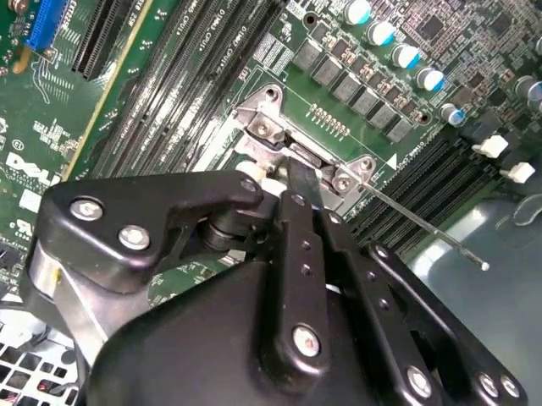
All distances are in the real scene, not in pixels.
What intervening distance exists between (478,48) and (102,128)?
154 mm

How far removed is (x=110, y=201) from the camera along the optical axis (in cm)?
7.4

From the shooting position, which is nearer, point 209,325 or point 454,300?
point 209,325

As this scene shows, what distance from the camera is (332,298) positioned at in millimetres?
90

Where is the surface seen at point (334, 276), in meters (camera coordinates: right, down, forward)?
(0.020, 0.023, 0.102)

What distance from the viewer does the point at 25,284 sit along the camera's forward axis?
0.252 ft

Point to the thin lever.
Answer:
[423, 223]

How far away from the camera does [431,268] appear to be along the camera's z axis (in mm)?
183

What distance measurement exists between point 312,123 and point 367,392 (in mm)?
111

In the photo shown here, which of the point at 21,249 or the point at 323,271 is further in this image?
the point at 21,249

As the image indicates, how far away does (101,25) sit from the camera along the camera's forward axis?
12.2cm

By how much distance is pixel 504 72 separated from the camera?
0.14 metres

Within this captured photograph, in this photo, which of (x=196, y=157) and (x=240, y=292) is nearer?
(x=240, y=292)

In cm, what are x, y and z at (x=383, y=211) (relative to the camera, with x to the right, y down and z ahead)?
(5.8, 0.5, 17.3)

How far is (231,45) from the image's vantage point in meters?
0.13

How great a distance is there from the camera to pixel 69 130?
152 mm

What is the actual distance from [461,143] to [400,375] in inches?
4.38

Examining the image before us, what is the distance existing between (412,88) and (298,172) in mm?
60
